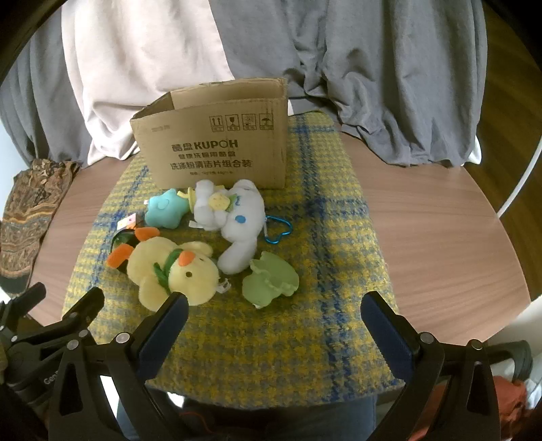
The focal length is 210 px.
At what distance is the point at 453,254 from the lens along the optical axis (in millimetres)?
256

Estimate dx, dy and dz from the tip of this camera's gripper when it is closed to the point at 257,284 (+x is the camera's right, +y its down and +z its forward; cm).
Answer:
(-1.8, 1.7, 8.2)

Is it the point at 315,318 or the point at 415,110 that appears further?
the point at 415,110

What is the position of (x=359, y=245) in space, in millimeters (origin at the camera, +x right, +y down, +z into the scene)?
(116, 16, 266)

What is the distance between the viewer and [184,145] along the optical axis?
0.864 ft

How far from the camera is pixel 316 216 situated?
0.294m

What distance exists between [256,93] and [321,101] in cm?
29.1

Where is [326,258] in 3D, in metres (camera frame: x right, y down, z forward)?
(0.065, 0.032, 0.257)

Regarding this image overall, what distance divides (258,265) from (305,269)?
66 millimetres

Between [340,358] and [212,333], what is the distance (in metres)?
0.141

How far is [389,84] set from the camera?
36.6 centimetres

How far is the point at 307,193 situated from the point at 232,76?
418 mm

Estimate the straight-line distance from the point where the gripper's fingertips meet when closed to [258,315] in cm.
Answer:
10.5

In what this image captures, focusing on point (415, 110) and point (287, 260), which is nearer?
point (287, 260)

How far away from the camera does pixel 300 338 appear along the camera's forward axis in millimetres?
202

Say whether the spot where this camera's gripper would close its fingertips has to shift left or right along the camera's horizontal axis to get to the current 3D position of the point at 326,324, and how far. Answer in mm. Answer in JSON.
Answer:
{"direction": "right", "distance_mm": 56}

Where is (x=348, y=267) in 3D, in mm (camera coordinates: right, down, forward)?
(93, 42, 248)

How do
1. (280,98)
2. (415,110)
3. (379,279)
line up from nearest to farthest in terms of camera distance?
(280,98) → (379,279) → (415,110)

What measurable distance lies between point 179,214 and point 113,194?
236 mm

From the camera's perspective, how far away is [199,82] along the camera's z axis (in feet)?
1.331

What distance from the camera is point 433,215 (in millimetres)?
305

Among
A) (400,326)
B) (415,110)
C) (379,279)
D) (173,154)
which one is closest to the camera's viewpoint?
(400,326)

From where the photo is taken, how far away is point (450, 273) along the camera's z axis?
23.7 centimetres

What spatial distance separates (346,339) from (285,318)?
0.072m

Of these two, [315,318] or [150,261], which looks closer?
[150,261]

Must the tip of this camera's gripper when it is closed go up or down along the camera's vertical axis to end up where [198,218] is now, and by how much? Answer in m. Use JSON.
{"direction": "up", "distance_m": 0.054}

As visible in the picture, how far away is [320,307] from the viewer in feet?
0.724
